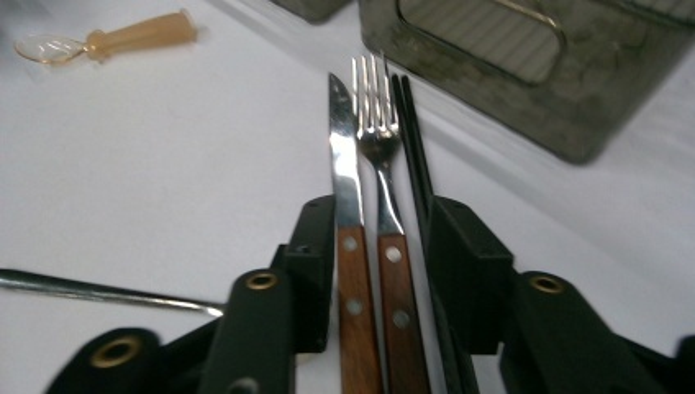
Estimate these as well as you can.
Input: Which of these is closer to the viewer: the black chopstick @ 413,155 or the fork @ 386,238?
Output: fork
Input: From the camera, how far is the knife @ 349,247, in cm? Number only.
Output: 15.7
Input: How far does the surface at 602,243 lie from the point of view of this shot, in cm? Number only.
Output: 15.3
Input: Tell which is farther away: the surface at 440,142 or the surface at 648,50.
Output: surface at 440,142
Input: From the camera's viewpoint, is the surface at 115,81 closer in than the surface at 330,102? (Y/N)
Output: N
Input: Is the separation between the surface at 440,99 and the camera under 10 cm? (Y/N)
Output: N
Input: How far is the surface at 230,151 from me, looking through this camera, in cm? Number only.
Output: 20.2
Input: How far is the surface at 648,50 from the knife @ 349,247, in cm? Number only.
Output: 12.7
